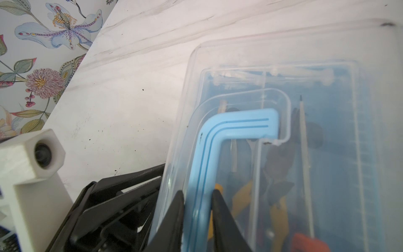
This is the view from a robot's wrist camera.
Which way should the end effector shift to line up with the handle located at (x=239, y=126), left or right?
right
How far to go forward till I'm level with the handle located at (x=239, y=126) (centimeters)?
around 2.4 cm
